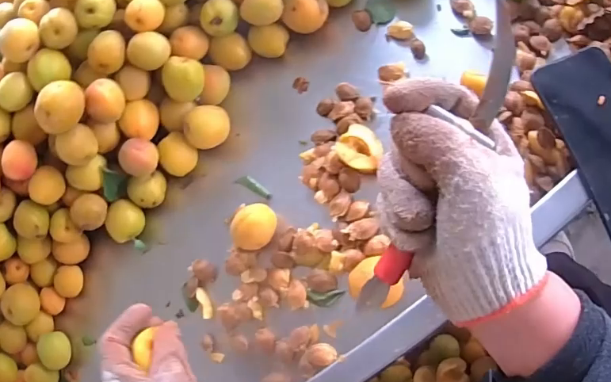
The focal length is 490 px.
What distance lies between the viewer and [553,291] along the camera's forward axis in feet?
0.75

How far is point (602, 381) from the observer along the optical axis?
21.9 centimetres

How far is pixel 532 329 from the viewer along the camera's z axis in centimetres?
22.7

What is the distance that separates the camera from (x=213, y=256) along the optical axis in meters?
0.53

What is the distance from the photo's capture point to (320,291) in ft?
1.43

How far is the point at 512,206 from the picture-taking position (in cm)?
22.5
